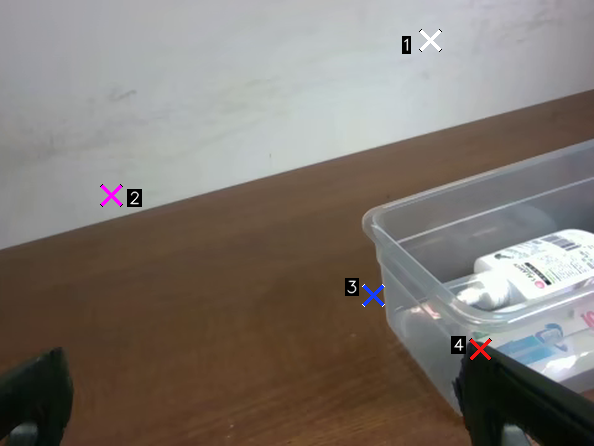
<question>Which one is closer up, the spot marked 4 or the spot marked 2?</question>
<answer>the spot marked 4</answer>
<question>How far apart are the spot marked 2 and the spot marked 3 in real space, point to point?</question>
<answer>roughly 421 mm</answer>
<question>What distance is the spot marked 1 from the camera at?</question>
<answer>roughly 624 mm</answer>
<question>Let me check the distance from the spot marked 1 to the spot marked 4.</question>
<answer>roughly 636 mm</answer>
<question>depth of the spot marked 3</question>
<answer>roughly 368 mm</answer>
